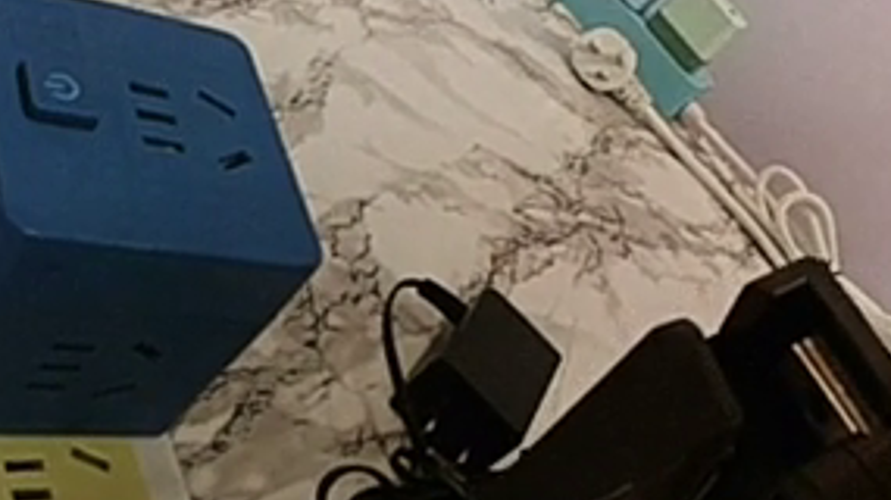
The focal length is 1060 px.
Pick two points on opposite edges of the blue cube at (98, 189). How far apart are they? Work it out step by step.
Physical span ≈ 8.2 cm
Edge pixels: (98, 1), (98, 435)
Span in pixels = 435 - 1 = 434 px
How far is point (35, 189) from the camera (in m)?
0.149
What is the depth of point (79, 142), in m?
0.159
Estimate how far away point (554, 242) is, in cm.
42.9
